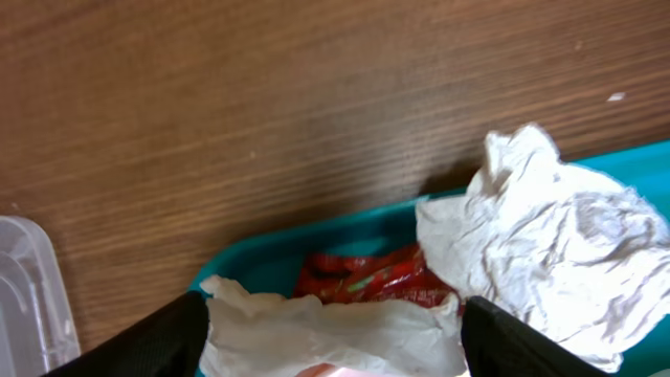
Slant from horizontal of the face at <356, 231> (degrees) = 50
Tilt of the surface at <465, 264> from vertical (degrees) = 82
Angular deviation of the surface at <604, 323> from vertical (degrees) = 77
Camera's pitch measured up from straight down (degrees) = 5
